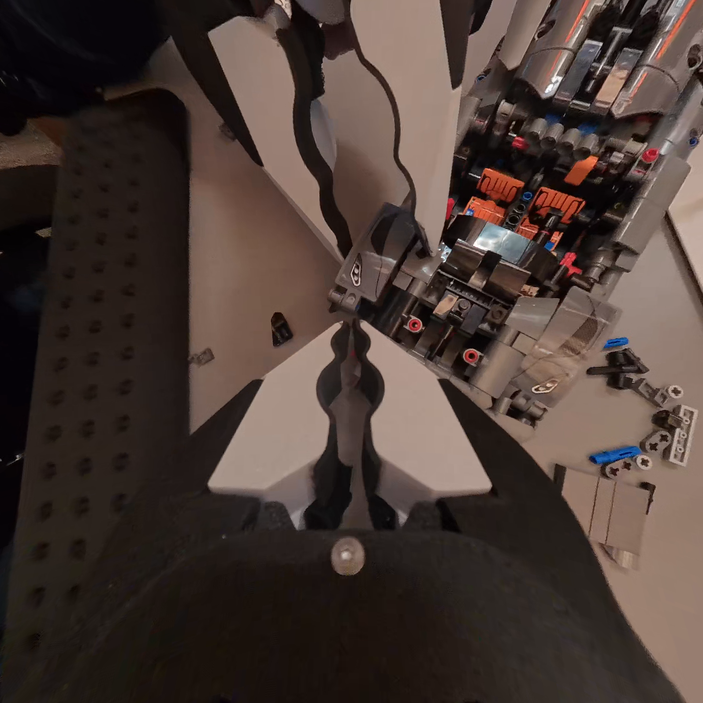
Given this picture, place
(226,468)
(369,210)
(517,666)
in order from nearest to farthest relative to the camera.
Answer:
(517,666), (226,468), (369,210)

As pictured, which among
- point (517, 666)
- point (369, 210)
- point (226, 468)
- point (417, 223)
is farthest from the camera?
point (369, 210)

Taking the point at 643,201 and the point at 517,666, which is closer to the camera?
the point at 517,666

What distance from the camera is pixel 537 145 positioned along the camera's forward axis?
15.0cm

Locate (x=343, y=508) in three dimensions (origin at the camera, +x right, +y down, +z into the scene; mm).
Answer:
(-5, 92, 173)

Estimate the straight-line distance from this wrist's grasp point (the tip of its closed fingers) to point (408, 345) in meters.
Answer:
0.03

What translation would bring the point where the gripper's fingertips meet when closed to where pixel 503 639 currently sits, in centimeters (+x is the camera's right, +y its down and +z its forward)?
(2.1, 5.5, -11.1)

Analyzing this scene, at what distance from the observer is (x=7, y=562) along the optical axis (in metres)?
0.25

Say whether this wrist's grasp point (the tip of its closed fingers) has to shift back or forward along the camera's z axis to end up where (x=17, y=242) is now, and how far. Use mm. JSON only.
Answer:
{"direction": "forward", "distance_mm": 227}

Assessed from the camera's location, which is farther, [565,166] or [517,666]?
[565,166]

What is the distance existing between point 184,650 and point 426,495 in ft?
0.15

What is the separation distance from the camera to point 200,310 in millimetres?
212

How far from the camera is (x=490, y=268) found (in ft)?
0.49

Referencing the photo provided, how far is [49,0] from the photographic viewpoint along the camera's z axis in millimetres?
195

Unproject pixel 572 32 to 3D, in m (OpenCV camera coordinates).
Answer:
(0.104, -0.150, 0.139)

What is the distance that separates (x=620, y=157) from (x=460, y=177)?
0.07 meters

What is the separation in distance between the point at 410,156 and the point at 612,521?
0.20 m

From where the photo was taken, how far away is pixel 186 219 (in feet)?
0.74

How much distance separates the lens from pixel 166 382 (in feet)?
0.61

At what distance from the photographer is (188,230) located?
0.23 meters

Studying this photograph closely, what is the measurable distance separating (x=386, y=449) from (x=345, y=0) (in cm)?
13.1

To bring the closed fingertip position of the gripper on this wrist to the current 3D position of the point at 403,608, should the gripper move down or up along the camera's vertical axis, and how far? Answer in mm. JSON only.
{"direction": "down", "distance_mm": 53}

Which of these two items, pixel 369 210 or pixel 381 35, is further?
pixel 369 210

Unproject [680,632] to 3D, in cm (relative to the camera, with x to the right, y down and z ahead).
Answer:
(16.2, 13.8, 14.5)

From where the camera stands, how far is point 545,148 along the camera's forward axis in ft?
0.49

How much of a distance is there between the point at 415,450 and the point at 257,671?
4.7 centimetres

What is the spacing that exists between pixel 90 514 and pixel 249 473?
0.17 metres
